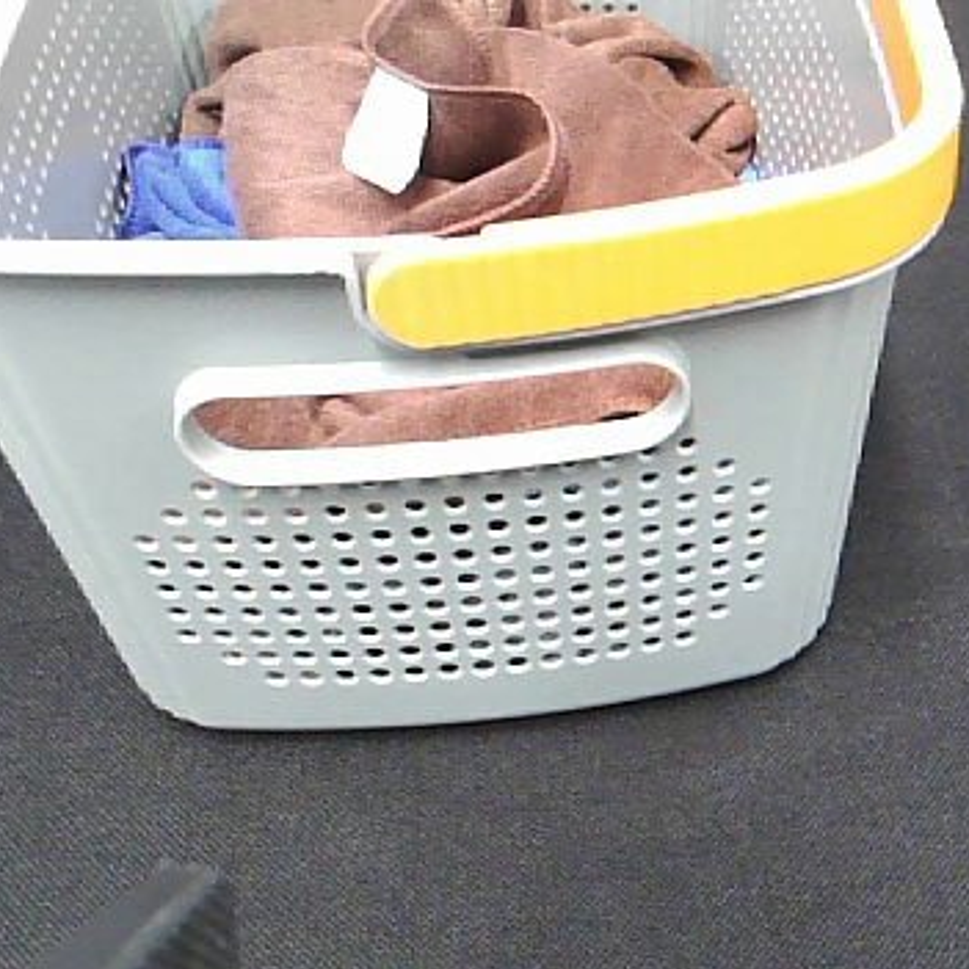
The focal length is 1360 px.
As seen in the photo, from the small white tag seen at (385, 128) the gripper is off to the right.
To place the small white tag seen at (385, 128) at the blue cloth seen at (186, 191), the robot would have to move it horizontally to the left in the image.
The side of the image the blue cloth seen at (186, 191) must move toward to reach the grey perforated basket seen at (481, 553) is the right.
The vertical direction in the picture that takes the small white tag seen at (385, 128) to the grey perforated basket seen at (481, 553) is down.
